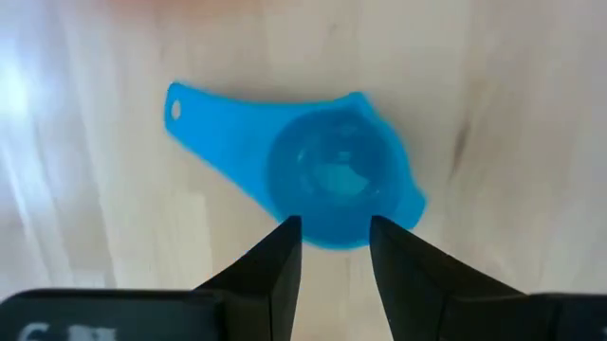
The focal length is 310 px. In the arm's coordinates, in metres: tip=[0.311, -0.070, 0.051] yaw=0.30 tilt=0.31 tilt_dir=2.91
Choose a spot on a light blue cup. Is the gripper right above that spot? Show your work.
Light blue cup: at (313, 155)
Spot straight below the gripper: (353, 192)
Offset right in the image ≈ -0.020 m
Offset up in the image ≈ 0.019 m
Image right, in the arm's axes = (cos(yaw), sin(yaw)) = (cos(0.30), sin(0.30)) = (0.955, 0.296)
Image up, in the arm's axes = (-sin(yaw), cos(yaw)) = (-0.296, 0.955)
Move = offset right * image right + offset up * image up = -0.020 * (0.955, 0.296) + 0.019 * (-0.296, 0.955) = (-0.025, 0.012) m
Goal = tip + move = (0.311, -0.070) + (-0.025, 0.012) = (0.286, -0.058) m
Distance to move = sqrt((-0.025)^2 + 0.012^2) = 0.028 m
Lined up (within 0.02 m)? 0.028 >= 0.02, so no
